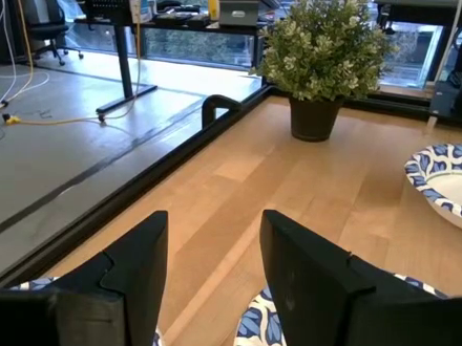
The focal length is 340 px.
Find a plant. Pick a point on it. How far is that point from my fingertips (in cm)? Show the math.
Where the fingertips would meet: at (217, 226), depth ≈ 11.0 cm
Plant: at (326, 51), depth ≈ 46.4 cm
Ahead = object depth - fingertip depth = 46.4 - 11.0 = 35.4 cm
Right of the fingertips ≈ 18.3 cm
Down from the fingertips ≈ -17.7 cm
Distance = sqrt(ahead^2 + right^2 + down^2) = sqrt(35.4^2 + 18.3^2 + (-17.7)^2) = 43.6 cm
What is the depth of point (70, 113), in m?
2.98
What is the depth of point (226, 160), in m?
0.53
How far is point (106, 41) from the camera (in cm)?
423.7
